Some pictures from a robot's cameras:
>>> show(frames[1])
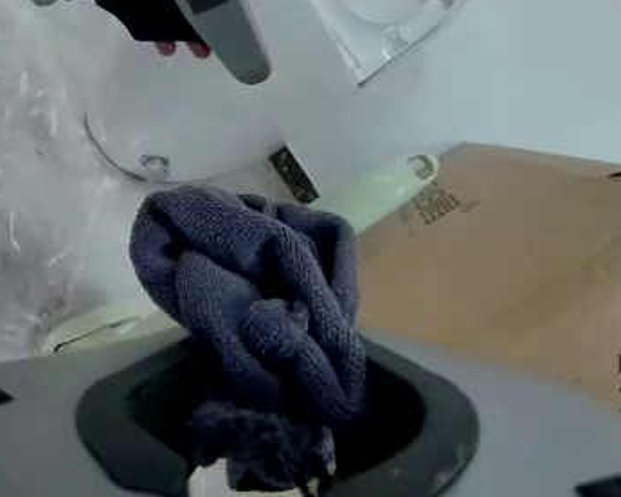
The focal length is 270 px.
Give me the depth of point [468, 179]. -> 0.516 m.
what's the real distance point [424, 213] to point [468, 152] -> 0.321 m.
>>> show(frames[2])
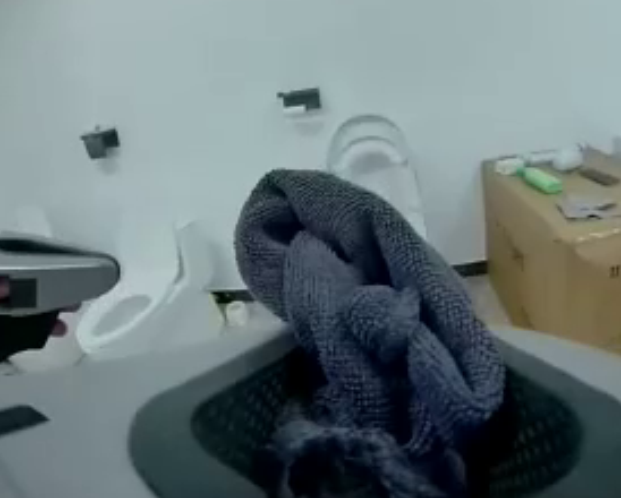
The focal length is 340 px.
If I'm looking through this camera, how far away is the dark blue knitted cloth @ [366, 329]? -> 0.077 m.
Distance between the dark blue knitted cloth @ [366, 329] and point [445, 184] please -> 1.569 m.
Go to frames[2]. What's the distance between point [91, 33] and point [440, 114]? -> 1.779 m.
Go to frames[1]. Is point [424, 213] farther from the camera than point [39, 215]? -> Yes.
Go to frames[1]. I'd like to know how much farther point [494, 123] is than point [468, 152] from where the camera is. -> 0.131 m.
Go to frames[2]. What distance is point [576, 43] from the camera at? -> 1.032 m.
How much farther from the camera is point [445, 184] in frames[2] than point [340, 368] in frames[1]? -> 1.410 m.
